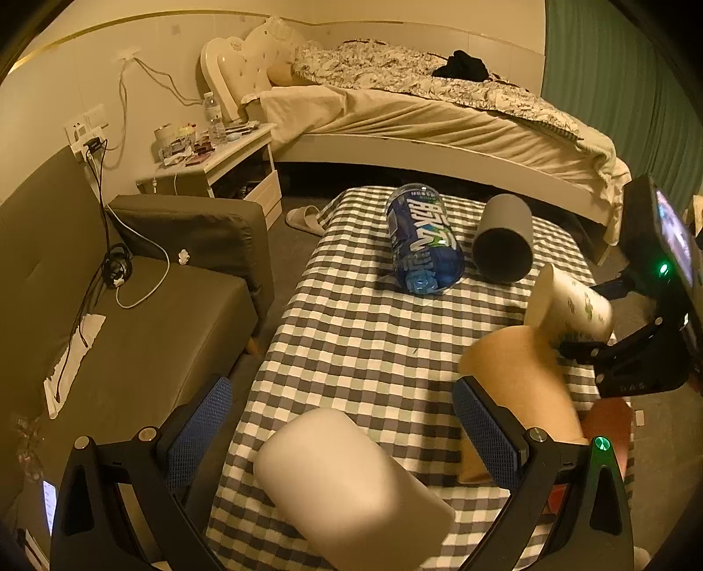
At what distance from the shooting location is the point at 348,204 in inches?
14.29

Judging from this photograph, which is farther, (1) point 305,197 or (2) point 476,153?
(1) point 305,197

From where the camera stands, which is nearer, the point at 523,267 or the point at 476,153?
the point at 523,267

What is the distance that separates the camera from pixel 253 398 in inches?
7.84

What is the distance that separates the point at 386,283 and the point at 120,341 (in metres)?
0.604

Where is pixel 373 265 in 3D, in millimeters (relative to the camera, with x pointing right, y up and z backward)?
(34, 38, -285)

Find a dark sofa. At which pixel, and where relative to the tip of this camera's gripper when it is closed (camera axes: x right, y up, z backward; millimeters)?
[145, 307], offset (-474, 19, -399)

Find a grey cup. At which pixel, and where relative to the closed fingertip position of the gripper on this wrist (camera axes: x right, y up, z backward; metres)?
(503, 239), offset (0.167, 0.098, -0.107)

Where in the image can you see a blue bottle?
[421,242]

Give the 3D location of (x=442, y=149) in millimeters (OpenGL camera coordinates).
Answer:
(412, 620, -930)

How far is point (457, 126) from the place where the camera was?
2.781ft

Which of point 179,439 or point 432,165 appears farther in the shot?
point 432,165

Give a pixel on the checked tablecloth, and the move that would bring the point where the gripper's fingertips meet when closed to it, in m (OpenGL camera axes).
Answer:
[351, 343], offset (0.009, -0.001, -0.098)

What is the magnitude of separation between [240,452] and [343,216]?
29.3 centimetres

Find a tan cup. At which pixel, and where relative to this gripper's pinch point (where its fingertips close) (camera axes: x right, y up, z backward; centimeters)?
(519,374), offset (10.3, -0.7, 0.2)

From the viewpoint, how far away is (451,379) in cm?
20.3

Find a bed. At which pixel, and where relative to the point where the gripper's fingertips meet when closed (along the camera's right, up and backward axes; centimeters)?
[439, 118], offset (39.1, 76.5, -71.8)

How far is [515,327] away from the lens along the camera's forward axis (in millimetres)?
151

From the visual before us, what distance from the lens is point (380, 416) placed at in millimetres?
187

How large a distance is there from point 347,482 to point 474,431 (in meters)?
0.063

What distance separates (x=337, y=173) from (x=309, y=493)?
5.149 feet

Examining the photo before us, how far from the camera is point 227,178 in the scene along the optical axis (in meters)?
0.973

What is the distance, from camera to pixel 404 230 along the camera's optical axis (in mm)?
238
